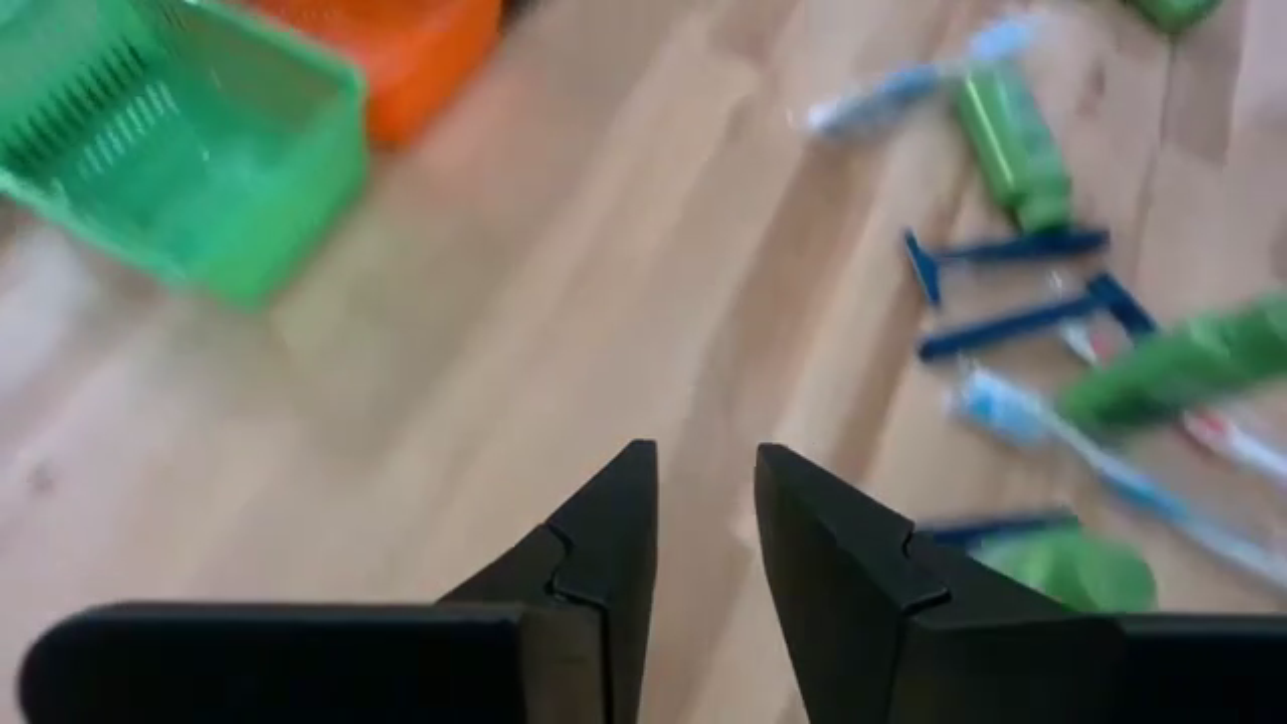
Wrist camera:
Question: Tell me the distance between the small green bottle located at (1016, 149) and the green bin located at (186, 133). Answer in a sentence.
Answer: From the small green bottle located at (1016, 149) to the green bin located at (186, 133) it is 41.5cm.

Question: Estimate the small green bottle located at (1016, 149)'s real width, not how big it looks in the image. Answer in a sentence.
Answer: Width-wise, the small green bottle located at (1016, 149) comes in at 3.7cm.

